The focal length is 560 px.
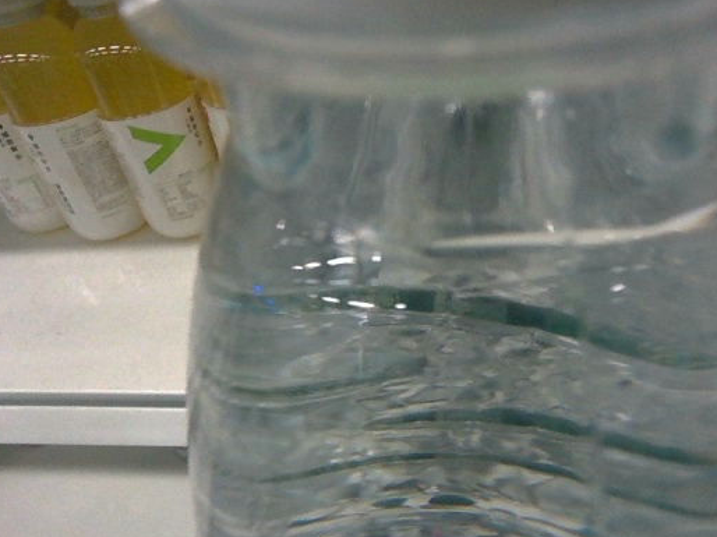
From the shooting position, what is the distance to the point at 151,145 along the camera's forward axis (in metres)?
0.384

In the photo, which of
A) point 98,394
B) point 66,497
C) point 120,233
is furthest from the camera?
point 66,497

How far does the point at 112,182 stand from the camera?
0.424 metres

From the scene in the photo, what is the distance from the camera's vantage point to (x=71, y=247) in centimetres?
45.4

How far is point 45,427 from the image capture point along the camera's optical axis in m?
0.341

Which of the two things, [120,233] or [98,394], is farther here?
[120,233]

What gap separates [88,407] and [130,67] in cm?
21.0

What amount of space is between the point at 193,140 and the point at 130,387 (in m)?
0.173

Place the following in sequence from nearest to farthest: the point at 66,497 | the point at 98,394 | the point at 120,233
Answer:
the point at 98,394
the point at 120,233
the point at 66,497

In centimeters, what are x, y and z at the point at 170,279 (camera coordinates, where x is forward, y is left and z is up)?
(40.2, 13.1, -0.8)

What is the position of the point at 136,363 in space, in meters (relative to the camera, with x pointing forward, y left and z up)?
(0.341, 0.132, -0.057)

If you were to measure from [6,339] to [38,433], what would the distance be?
72 mm

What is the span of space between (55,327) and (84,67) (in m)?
0.169

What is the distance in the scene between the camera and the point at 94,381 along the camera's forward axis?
33.5cm

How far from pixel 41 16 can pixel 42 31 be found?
10 mm

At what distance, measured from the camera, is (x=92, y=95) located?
39.2 centimetres

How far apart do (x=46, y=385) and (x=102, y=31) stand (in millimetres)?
217

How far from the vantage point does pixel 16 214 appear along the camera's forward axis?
0.460m

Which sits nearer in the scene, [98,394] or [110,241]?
[98,394]

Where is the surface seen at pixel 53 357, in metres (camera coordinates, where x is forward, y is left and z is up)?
(0.356, 0.188, -0.055)

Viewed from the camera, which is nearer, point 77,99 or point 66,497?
point 77,99

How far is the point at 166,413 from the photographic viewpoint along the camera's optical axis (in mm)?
318

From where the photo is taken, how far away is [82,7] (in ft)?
1.161
